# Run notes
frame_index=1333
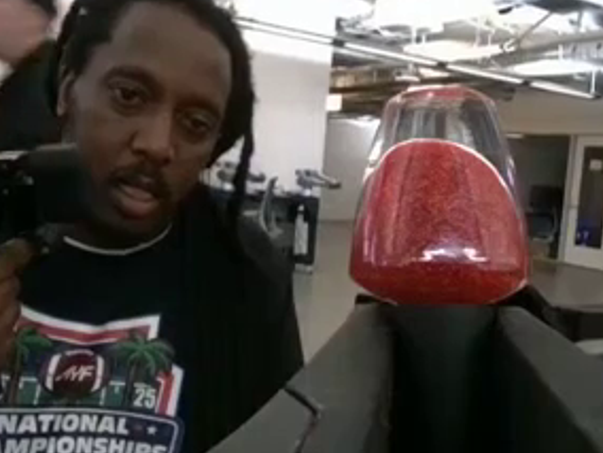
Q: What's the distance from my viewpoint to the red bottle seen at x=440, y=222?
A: about 0.09 metres
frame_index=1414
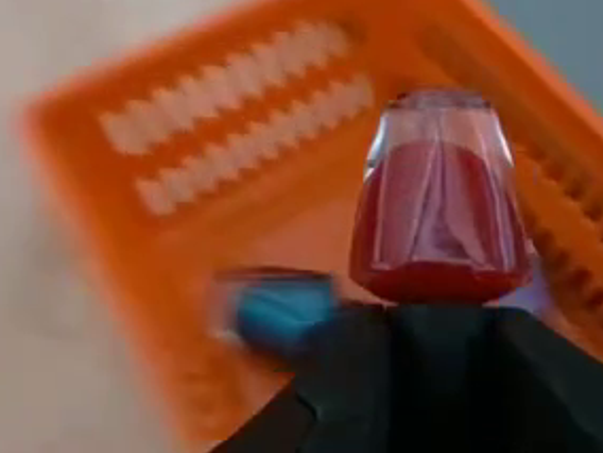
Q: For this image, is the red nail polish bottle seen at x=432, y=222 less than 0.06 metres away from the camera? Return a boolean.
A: false
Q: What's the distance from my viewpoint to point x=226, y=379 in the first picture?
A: about 0.66 metres
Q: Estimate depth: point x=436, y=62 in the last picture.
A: about 0.19 metres
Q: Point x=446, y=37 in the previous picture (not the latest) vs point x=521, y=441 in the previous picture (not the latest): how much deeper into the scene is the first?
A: about 5.11 metres
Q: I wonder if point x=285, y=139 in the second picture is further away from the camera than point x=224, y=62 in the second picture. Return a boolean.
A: true
